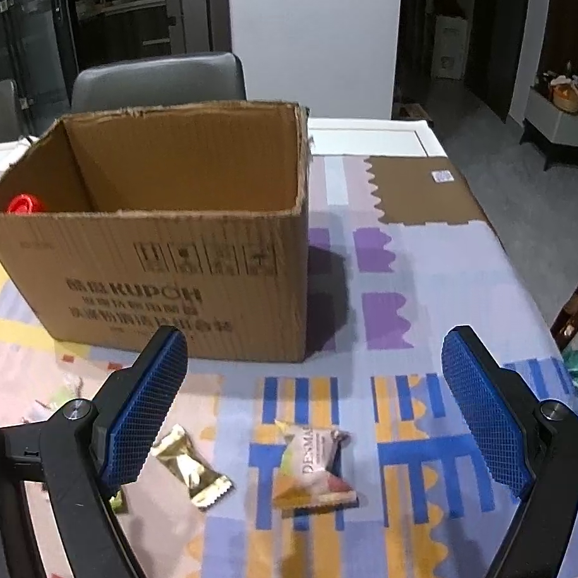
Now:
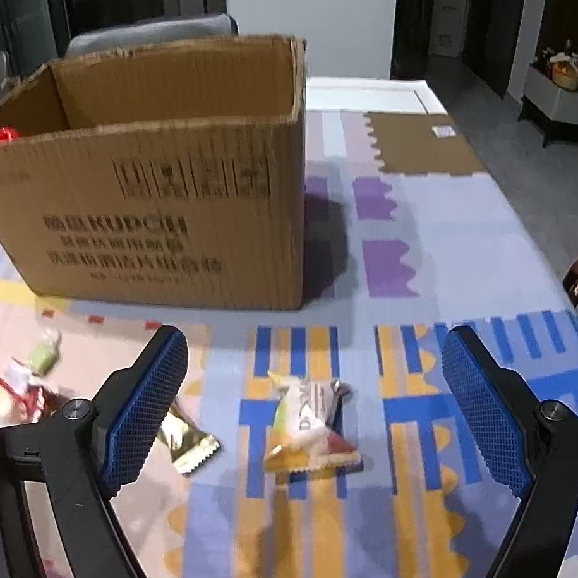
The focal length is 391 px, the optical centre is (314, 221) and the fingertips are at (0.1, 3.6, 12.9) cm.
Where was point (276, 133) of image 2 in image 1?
[282, 223]
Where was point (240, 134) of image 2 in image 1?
[249, 224]
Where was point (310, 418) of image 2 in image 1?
[312, 463]
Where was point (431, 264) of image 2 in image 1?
[426, 316]
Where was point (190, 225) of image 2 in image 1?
[204, 294]
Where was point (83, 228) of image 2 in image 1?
[104, 292]
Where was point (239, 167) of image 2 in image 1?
[249, 251]
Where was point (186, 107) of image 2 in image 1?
[195, 168]
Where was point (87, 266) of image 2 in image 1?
[107, 322]
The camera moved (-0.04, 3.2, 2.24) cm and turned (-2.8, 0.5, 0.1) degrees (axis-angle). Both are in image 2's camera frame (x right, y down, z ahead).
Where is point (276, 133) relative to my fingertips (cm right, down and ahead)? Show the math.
Match in image 1: (282, 223)
Lens distortion: small
With the camera's turn undone = (282, 223) rotated by (2.8, -0.5, -0.1) degrees = (279, 204)
Shift in y = 204 - 133 = 71 px
Pixels from centre = 204 - 221 = -17 px
Depth = (focal length * move down - pixels from centre * move ahead) / shift = (391 * 3.2 - (-17) * 2.24) / 71 = (1251.2 - (-38.08)) / 71 = 1289.28 / 71 = 18.2 cm
Right of the camera = (x - centre x) * depth / focal length = (276 - 314) * 18.2 / 391 = -1.8 cm
Down from the camera = (y - centre y) * depth / focal length = (133 - 221) * 18.2 / 391 = -4.1 cm
From the fingertips = (right, down, depth) - fingertips = (-1.8, -4.1, 18.2) - (0.1, 3.6, 12.9) = (-1.9, -7.7, 5.3) cm
Would the fingertips close on that exact spot? no
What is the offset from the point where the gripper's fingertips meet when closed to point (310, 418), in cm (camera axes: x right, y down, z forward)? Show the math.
Match in image 1: (312, 463)
Lens distortion: too large to triangulate
Depth by eye: about 18.2 cm
Right of the camera: about -0.2 cm
Down from the camera: about 10.1 cm
From the fingertips = (right, down, depth) - fingertips = (-0.2, 10.1, 18.2) - (0.1, 3.6, 12.9) = (-0.3, 6.5, 5.3) cm
Would the fingertips close on that exact spot? no
